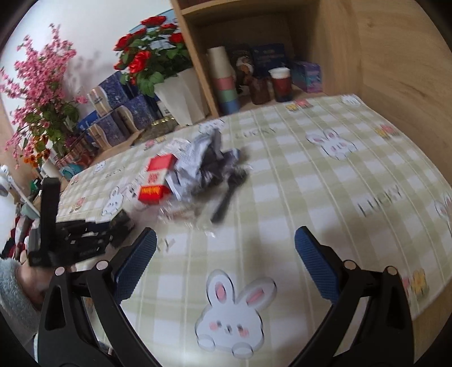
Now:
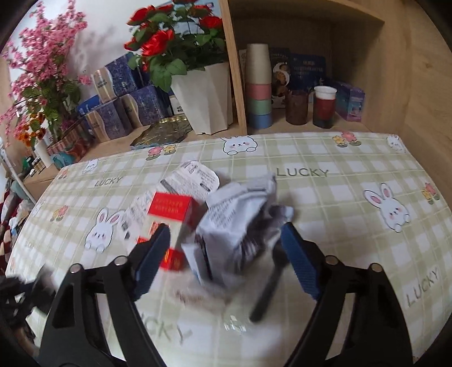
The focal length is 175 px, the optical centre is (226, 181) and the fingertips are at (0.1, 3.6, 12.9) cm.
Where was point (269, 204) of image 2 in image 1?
[218, 147]
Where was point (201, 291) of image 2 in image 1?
[180, 206]
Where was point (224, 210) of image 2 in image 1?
[188, 152]
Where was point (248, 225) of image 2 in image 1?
[202, 156]
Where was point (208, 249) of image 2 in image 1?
[180, 175]
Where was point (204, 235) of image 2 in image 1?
[178, 168]
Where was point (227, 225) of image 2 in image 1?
[190, 160]
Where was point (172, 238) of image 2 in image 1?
[160, 178]
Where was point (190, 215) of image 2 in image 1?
[172, 165]
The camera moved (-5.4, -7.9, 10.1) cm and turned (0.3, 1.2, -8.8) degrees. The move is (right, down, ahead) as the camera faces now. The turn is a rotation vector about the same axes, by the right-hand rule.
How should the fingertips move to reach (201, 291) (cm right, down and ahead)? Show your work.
In image 1: (180, 206)
Lens distortion: too large to triangulate
Estimated depth: about 15.6 cm
Right of the camera: about -2.6 cm
Down from the camera: about 11.6 cm
Offset = (right, down, depth) - fingertips = (-2.6, 11.6, 15.6) - (0.1, 3.6, 12.9) = (-2.7, 8.0, 2.7) cm
Is that point where the fingertips would close? no
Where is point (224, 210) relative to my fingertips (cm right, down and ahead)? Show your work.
In image 1: (188, 152)
Lens distortion: small
Without the rotation = (188, 152) rotated by (-0.3, -1.2, 8.8) degrees = (189, 147)
Shift in y = 147 - 210 = -63 px
Pixels from centre = 147 - 181 = -34 px
Depth = (focal length * move down - pixels from centre * move ahead) / shift = (175 * (-7.9) - (-34) * 10.1) / (-63) = (-1382.5 - (-343.4)) / (-63) = -1039.1 / (-63) = 16.5 cm
Right of the camera = (x - centre x) * depth / focal length = (224 - 226) * 16.5 / 175 = -0.2 cm
Down from the camera = (y - centre y) * depth / focal length = (210 - 181) * 16.5 / 175 = 2.7 cm
Offset = (right, down, depth) - fingertips = (-0.2, 2.7, 16.5) - (0.1, 3.6, 12.9) = (-0.3, -0.9, 3.6) cm
Is that point where the fingertips would close? no
